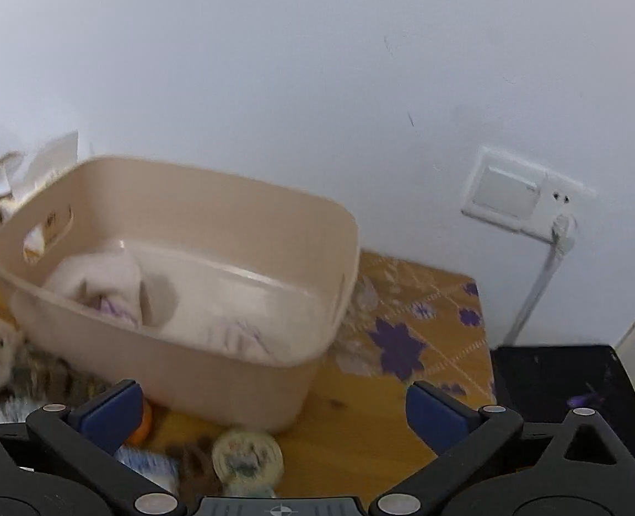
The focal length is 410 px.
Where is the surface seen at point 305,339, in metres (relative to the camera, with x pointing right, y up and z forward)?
(-0.011, -0.078, 0.385)

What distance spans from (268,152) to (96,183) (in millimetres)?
197

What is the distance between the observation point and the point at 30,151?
1.258ft

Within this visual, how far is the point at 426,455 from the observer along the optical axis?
31.7cm

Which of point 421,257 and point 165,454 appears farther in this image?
point 421,257

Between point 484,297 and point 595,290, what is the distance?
0.18m

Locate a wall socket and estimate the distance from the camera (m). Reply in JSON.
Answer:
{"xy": [520, 194], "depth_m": 0.445}

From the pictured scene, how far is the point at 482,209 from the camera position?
1.539 ft

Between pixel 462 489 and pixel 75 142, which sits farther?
pixel 75 142

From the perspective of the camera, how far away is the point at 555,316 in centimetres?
54.9

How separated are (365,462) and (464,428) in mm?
244

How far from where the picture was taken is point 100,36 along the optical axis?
0.39m

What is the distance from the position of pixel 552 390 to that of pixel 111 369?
20.53 inches

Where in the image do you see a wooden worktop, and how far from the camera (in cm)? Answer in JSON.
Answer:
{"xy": [359, 453], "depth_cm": 31.0}

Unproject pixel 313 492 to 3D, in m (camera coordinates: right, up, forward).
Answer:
(0.000, -0.178, 0.278)

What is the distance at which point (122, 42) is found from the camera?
0.39 meters

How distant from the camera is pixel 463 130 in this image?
1.374ft

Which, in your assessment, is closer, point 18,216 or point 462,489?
point 462,489

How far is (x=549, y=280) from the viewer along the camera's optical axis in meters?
0.51
